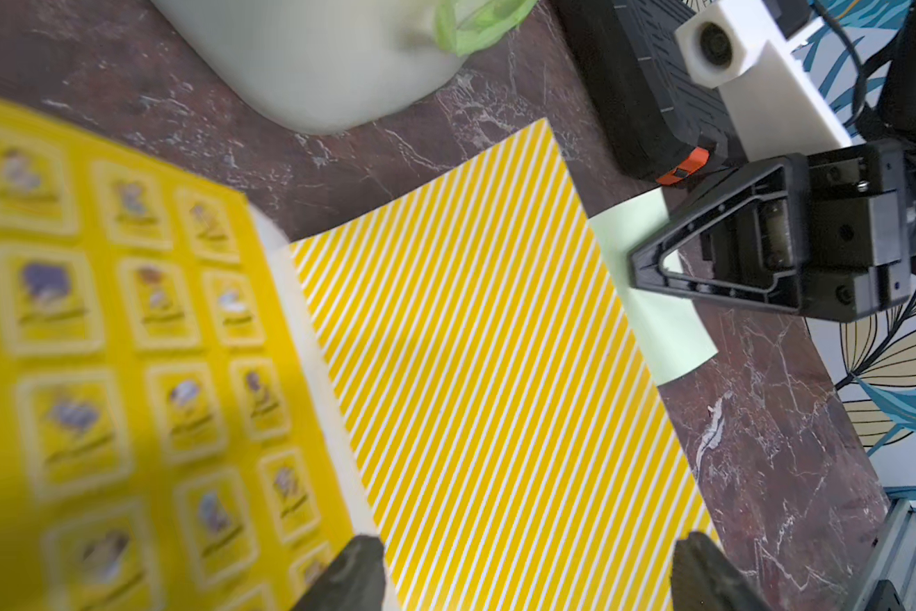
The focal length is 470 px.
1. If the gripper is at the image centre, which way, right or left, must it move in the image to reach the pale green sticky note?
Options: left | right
right
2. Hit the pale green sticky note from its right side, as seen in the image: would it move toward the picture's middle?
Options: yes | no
yes
